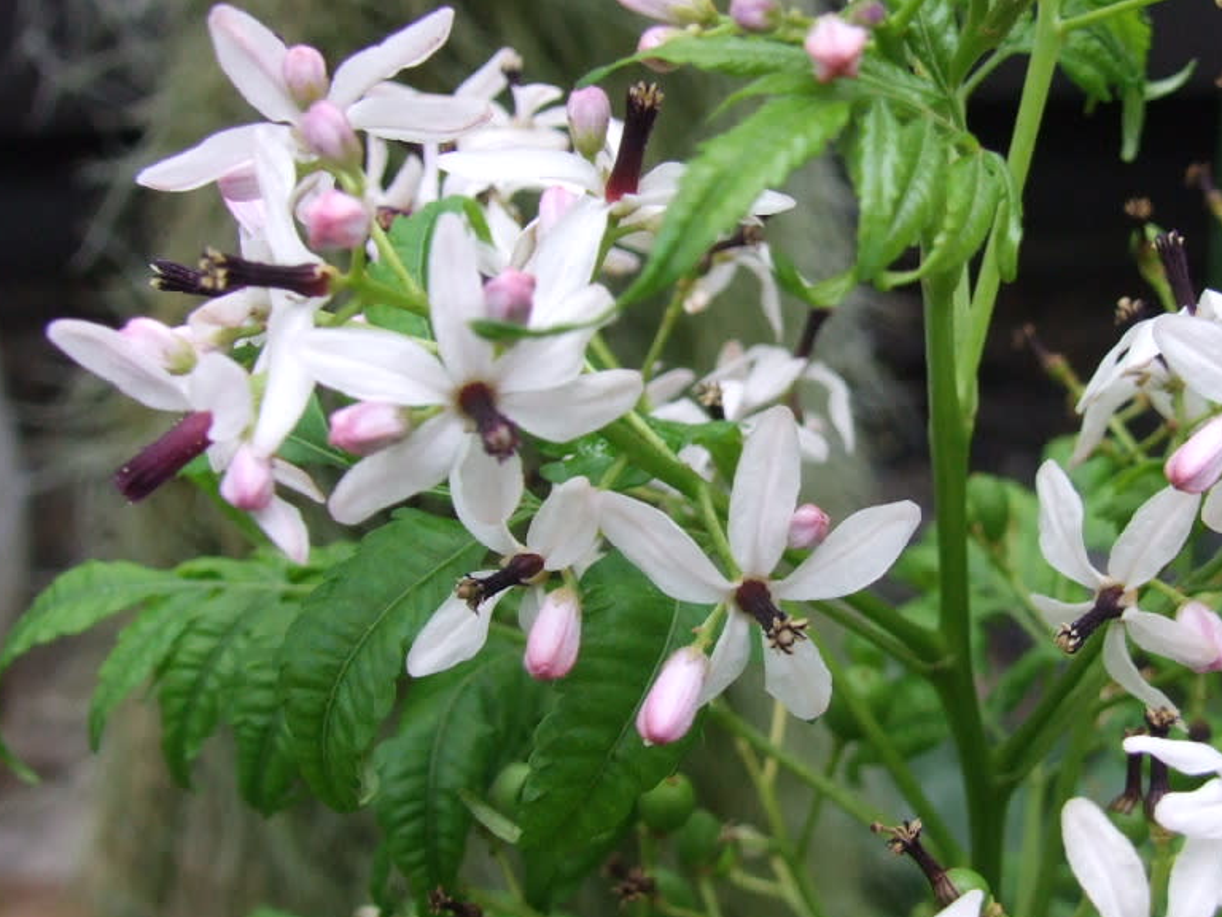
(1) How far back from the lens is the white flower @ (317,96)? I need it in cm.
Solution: 16.5 cm.
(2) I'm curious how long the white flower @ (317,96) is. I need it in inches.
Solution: 0.9 in.
